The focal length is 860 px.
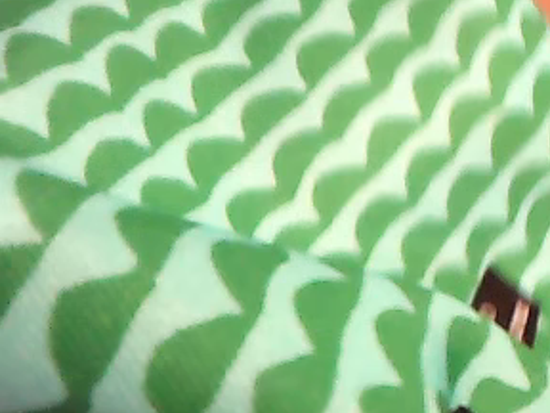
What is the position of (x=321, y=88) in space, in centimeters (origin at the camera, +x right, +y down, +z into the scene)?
(1.2, -2.9, 21.6)

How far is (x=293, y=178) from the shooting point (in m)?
0.20

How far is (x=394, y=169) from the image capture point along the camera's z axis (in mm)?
218

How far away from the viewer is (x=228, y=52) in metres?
0.21

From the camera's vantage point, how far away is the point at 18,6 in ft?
0.67

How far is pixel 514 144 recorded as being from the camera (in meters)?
0.24

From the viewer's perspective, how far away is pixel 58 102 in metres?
0.18

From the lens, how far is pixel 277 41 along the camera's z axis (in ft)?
0.71

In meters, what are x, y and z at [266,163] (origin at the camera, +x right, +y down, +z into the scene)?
(-0.002, -0.010, 0.199)

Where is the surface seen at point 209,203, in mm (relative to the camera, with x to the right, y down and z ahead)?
(-14, -1, 186)

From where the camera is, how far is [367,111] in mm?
221

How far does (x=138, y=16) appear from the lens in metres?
0.21
